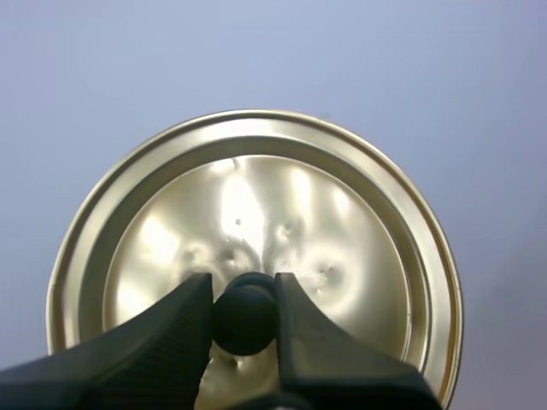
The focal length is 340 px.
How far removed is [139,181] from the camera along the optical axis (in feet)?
0.488

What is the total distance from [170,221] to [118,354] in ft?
0.307

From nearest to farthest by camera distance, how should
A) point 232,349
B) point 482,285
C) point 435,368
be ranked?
point 232,349 → point 435,368 → point 482,285

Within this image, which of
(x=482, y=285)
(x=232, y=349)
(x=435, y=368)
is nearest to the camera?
(x=232, y=349)

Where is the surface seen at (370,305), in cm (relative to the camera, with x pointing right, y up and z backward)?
(4.1, -4.7, -14.8)

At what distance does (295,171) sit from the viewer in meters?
0.155

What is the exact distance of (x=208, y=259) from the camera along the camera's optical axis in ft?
0.491

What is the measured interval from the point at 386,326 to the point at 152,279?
4.24 inches

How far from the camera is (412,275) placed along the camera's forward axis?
14.5cm

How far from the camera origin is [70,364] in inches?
2.40

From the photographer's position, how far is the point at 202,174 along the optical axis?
0.511 feet

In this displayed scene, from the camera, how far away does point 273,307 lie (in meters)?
0.114

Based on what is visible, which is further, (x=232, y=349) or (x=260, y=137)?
(x=260, y=137)

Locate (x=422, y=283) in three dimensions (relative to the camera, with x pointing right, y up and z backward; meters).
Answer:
(0.062, -0.035, -0.141)

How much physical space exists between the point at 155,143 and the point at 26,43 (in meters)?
0.214

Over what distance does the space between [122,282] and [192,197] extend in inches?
2.01

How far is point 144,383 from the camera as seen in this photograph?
6.8 centimetres

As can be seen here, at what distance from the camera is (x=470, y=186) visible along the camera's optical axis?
1.055 feet

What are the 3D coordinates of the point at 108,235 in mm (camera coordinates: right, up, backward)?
(-76, -16, -150)

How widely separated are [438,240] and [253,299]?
82mm

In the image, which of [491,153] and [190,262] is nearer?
[190,262]

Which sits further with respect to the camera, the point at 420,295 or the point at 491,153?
the point at 491,153

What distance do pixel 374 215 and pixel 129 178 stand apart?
11.1 cm
